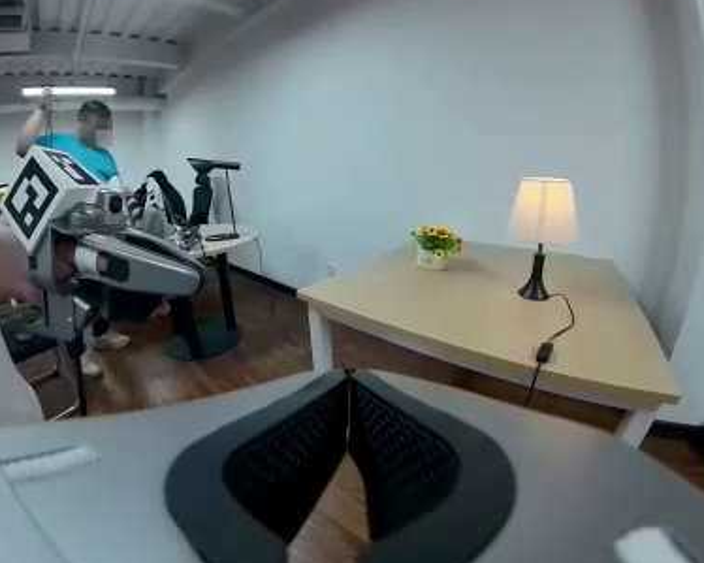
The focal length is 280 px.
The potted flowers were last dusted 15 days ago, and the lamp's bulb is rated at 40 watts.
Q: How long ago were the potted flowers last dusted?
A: 15 days ago
Q: Are the camera and the spot at column 283, row 283 more than 6 m apart? (Y/N)
A: N
Q: How far off is the desk lamp @ column 544, row 223 from whoever took this picture? Answer in a sentence.
A: The desk lamp @ column 544, row 223 lies at roughly 0.63 m from the camera.
Q: Between the spot at column 279, row 369 and the desk lamp @ column 544, row 223, what's the distance? Answer in a sentence.
A: As the crow flies, the spot at column 279, row 369 to the desk lamp @ column 544, row 223 is 1.43 m.
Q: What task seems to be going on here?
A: Unclear, perhaps handling things on a table
Q: Distance of the spot at column 371, row 100 from the lens? Answer in a sentence.
A: The camera sees the spot at column 371, row 100 at a depth of 1.45 m.
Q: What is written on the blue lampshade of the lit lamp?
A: The lit lamp's shade isn't blue but a pale cream, and no writing is visible on it.
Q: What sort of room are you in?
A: You are in an office-like room with plain pale walls and a dark wooden floor.
